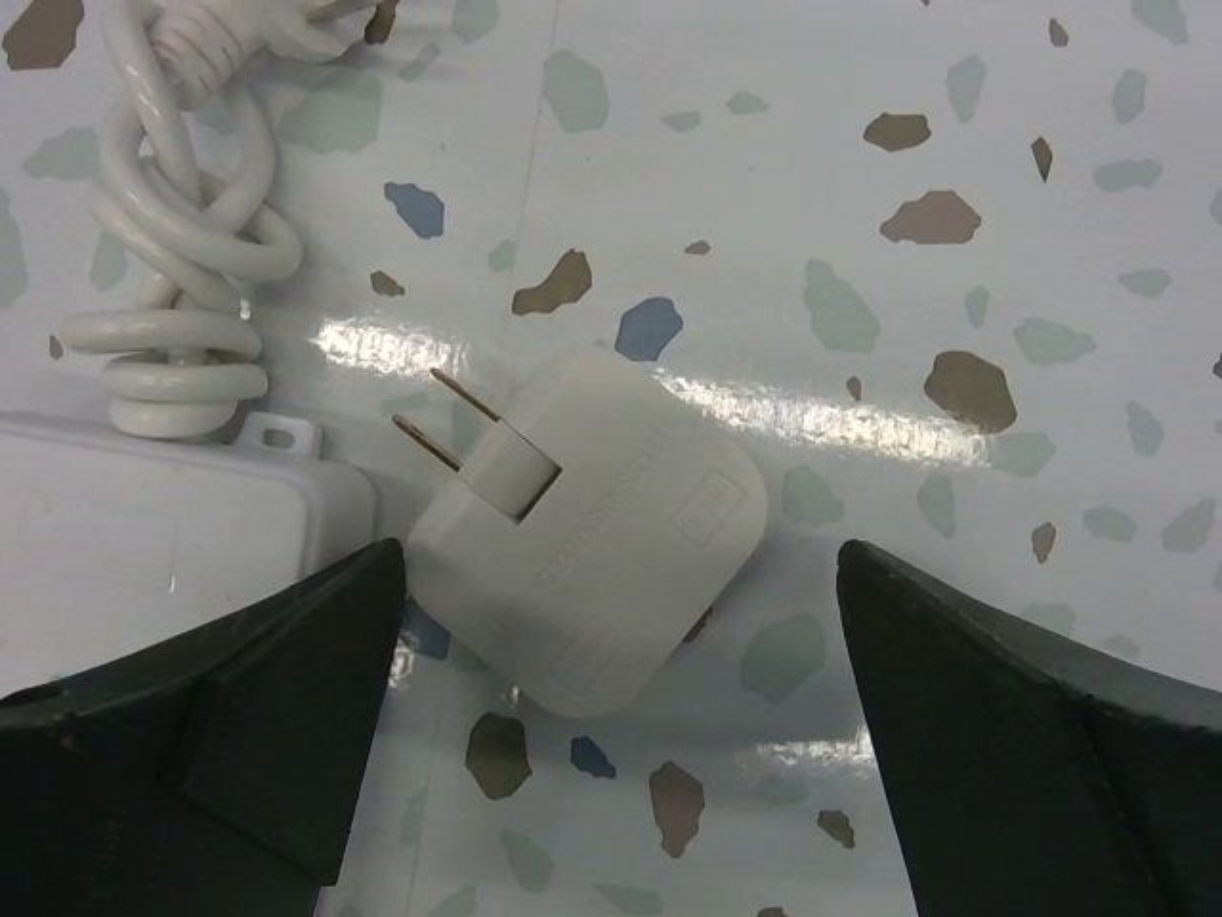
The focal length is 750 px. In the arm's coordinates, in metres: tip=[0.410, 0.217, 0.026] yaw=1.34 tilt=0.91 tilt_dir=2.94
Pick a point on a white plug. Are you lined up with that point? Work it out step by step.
White plug: at (592, 545)
Going straight down, the gripper lands at: (619, 560)
Error right in the image ≈ -0.005 m
Error up in the image ≈ 0.003 m
Image right, in the arm's axes = (cos(yaw), sin(yaw)) = (cos(1.34), sin(1.34)) = (0.229, 0.973)
Image up, in the arm's axes = (-sin(yaw), cos(yaw)) = (-0.973, 0.229)
Move = error right × image right + error up × image up = -0.005 × (0.229, 0.973) + 0.003 × (-0.973, 0.229) = (-0.004, -0.004) m
Target = tip + move = (0.410, 0.217) + (-0.004, -0.004) = (0.406, 0.213) m
Distance to move = √((-0.004)² + (-0.004)²) = 0.006 m
Lined up (within 0.02 m)? 0.006 < 0.02, so yes
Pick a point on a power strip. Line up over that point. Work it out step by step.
Power strip: at (172, 535)
Going straight down, the gripper lands at: (619, 560)
Error right in the image ≈ -0.079 m
Error up in the image ≈ 0.005 m
Image right, in the arm's axes = (cos(yaw), sin(yaw)) = (cos(1.34), sin(1.34)) = (0.229, 0.973)
Image up, in the arm's axes = (-sin(yaw), cos(yaw)) = (-0.973, 0.229)
Move = error right × image right + error up × image up = -0.079 × (0.229, 0.973) + 0.005 × (-0.973, 0.229) = (-0.023, -0.076) m
Target = tip + move = (0.410, 0.217) + (-0.023, -0.076) = (0.387, 0.141) m
Distance to move = √((-0.023)² + (-0.076)²) = 0.079 m
Lined up before moving (within 0.02 m)? 0.079 ≥ 0.02, so no
